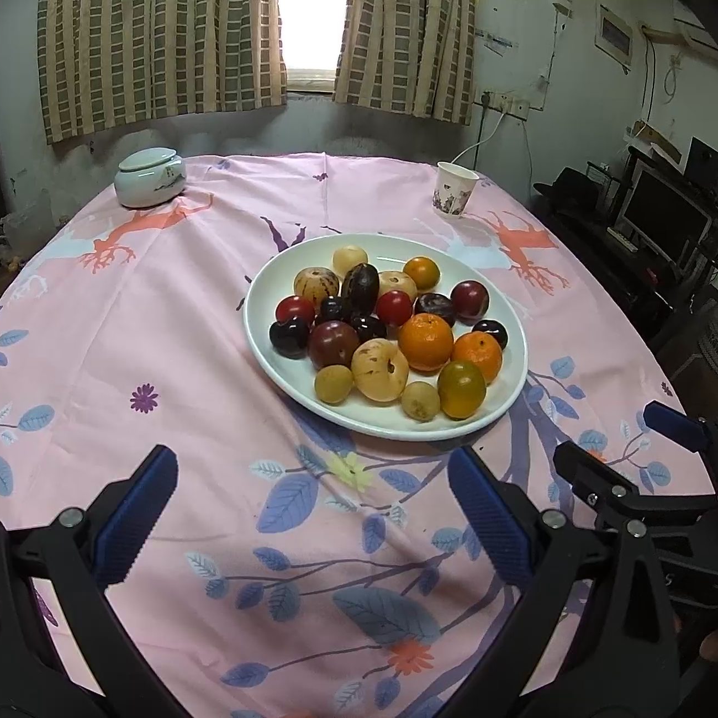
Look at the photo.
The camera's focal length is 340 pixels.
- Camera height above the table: 0.214m
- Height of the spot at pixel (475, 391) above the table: 0.034m
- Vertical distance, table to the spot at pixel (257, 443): 0.000m
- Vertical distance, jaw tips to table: 0.094m
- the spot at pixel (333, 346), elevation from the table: 0.034m
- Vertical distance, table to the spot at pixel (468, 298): 0.032m
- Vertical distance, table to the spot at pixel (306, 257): 0.021m
